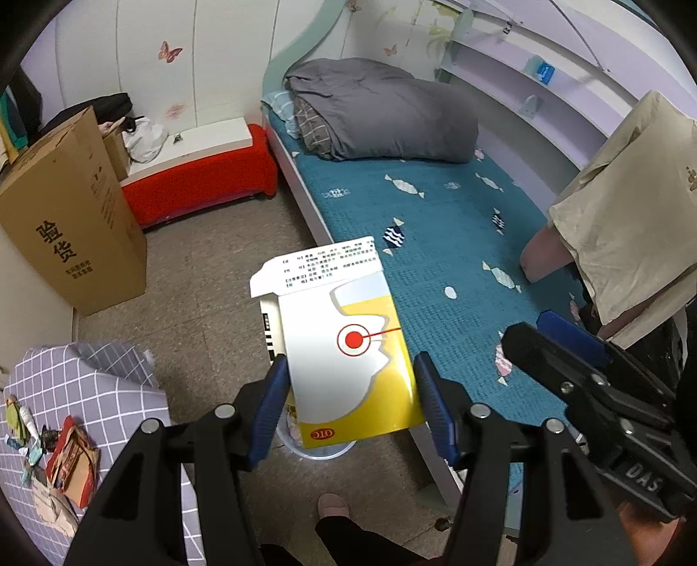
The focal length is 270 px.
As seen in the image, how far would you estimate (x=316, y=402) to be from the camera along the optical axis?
10.3cm

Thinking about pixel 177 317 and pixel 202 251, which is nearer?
pixel 177 317

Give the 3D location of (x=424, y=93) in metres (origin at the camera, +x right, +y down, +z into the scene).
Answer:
(0.331, -0.878, 0.919)

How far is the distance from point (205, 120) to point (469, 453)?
5.357ft

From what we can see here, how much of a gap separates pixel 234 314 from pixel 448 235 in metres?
0.89

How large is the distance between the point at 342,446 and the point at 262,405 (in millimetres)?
712

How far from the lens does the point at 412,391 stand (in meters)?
0.10

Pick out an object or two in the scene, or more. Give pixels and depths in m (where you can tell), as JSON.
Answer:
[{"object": "grey duvet", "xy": [384, 113], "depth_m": 0.867}, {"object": "teal cover", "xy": [435, 243], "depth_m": 0.846}, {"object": "grey checked table", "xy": [117, 400]}, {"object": "tall cardboard box", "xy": [73, 217]}, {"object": "pale blue trash bin", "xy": [320, 450]}, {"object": "red bench", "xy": [196, 178], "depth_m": 1.029}]

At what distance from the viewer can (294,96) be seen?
1012 mm

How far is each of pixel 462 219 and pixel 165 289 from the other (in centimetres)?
131.8

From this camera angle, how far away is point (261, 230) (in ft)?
4.19

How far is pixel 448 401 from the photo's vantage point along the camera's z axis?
0.08 m

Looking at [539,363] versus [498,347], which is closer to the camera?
[539,363]

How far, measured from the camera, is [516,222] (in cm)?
103.1

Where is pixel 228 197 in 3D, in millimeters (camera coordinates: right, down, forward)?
(-629, -484, 1227)

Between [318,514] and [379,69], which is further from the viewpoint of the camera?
[379,69]

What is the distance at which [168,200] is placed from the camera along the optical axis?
1.03m

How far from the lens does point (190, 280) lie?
3.519 ft
